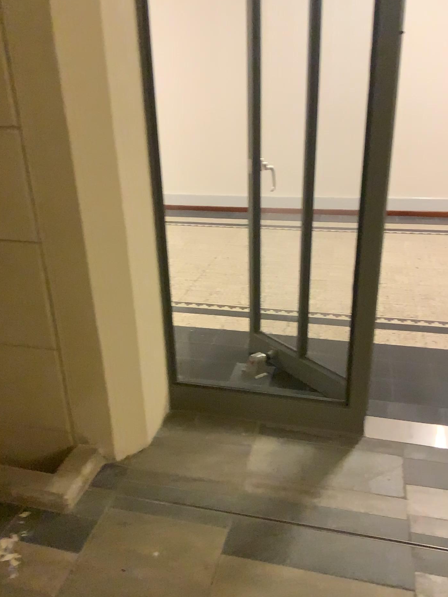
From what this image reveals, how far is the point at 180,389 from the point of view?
8.18 feet

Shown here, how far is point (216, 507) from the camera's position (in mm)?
1871

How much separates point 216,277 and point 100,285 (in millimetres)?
2342

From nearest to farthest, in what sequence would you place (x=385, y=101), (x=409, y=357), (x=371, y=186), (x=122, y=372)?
(x=385, y=101), (x=371, y=186), (x=122, y=372), (x=409, y=357)

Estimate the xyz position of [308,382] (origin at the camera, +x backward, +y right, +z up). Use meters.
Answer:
(-2.33, 0.38, -0.38)

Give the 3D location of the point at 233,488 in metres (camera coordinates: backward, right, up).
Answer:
(-1.96, 0.03, -0.72)

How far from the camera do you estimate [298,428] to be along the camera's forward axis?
228cm

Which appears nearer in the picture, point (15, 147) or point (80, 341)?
point (15, 147)

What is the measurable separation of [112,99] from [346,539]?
5.42ft

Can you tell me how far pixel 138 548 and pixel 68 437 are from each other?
630mm

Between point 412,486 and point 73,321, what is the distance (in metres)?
1.41

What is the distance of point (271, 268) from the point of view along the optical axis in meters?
3.29

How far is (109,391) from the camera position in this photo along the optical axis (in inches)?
79.1

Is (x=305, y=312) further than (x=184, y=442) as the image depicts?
Yes

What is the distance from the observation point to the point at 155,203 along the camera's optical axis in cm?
203

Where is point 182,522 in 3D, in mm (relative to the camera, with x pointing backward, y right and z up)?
(-1816, -146, -787)

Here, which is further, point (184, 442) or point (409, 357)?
point (409, 357)

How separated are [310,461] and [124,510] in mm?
748

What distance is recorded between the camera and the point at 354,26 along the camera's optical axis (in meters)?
1.71

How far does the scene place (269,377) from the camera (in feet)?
8.56

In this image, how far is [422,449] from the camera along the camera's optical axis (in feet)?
6.94

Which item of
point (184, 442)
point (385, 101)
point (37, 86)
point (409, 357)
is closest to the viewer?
point (37, 86)

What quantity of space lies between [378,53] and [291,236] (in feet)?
5.39
